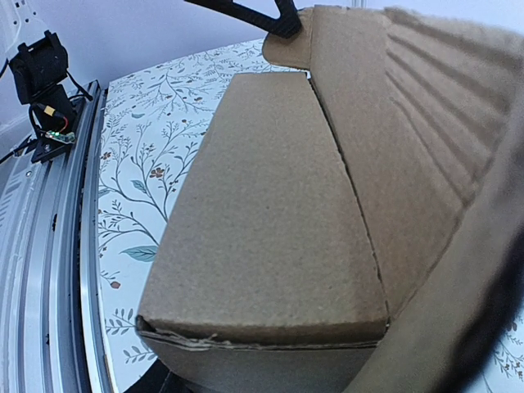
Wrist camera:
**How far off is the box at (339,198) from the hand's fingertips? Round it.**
Approximately 6 centimetres

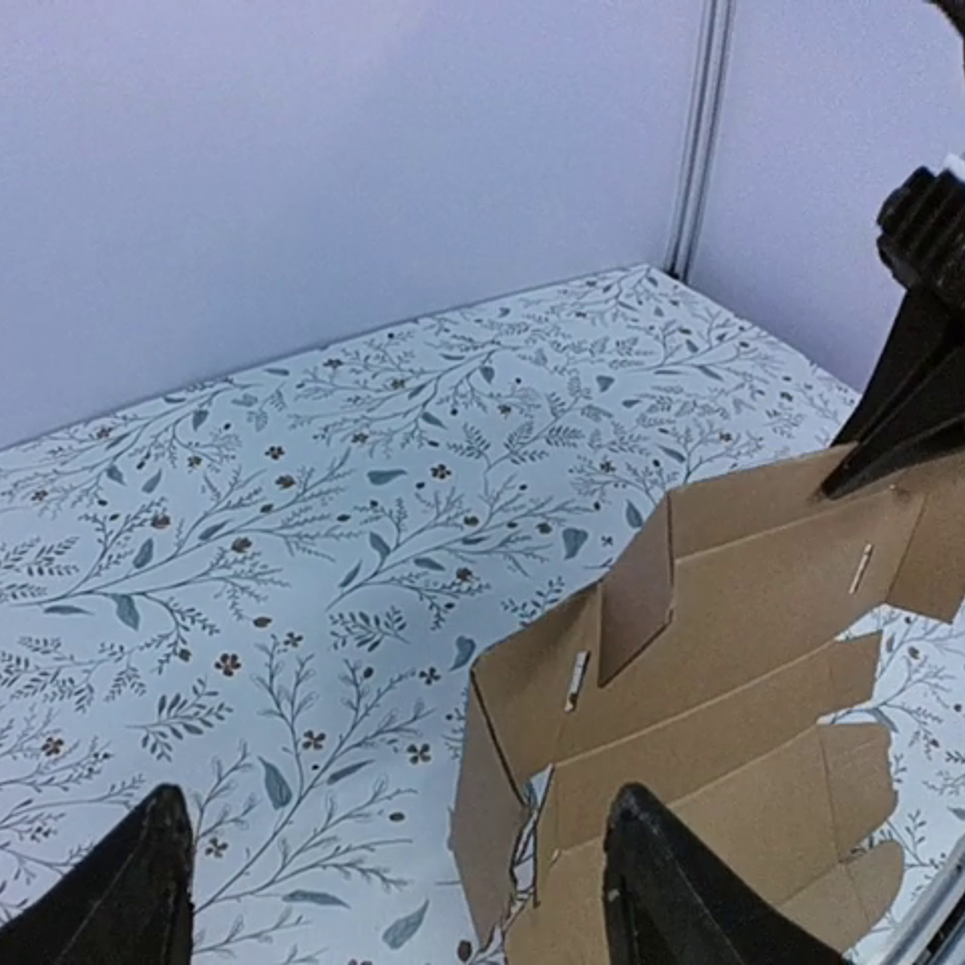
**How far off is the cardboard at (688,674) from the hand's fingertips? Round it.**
Approximately 20 centimetres

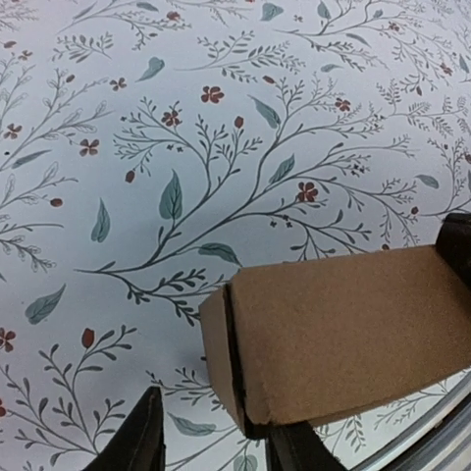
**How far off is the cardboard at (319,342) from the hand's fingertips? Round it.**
Approximately 4 centimetres

